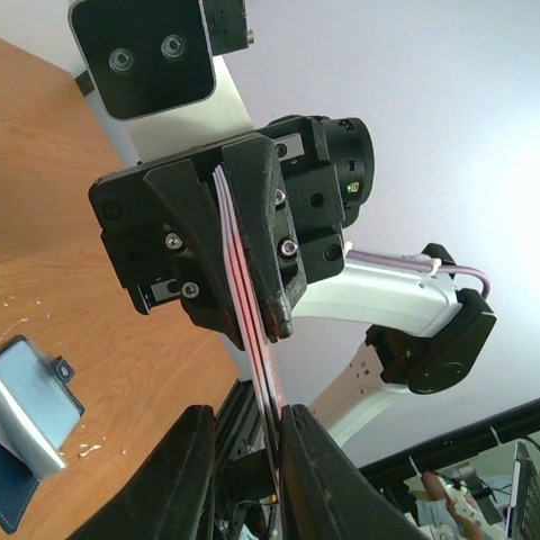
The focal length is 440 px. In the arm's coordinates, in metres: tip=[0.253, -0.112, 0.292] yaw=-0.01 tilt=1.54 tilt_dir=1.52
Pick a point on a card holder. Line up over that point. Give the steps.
Card holder: pixel (2, 483)
Spot straight below the gripper: (244, 432)
Error right in the image: about 0.084 m (as if seen from straight overhead; perspective puts the point's pixel left of the landing spot)
Error up in the image: about 0.146 m (as if seen from straight overhead; perspective puts the point's pixel below the landing spot)
Image right, in the arm's axes = (cos(yaw), sin(yaw)) = (cos(-0.01), sin(-0.01)) = (1.000, -0.010)
Image up, in the arm's axes = (-sin(yaw), cos(yaw)) = (0.010, 1.000)
Move = error right * image right + error up * image up = 0.084 * (1.000, -0.010) + 0.146 * (0.010, 1.000) = (0.085, 0.145) m
Target = tip + move = (0.253, -0.112) + (0.085, 0.145) = (0.338, 0.033) m
Distance to move = sqrt(0.085^2 + 0.145^2) = 0.168 m
Lined up before moving (within 0.02 m)? 0.168 >= 0.02, so no
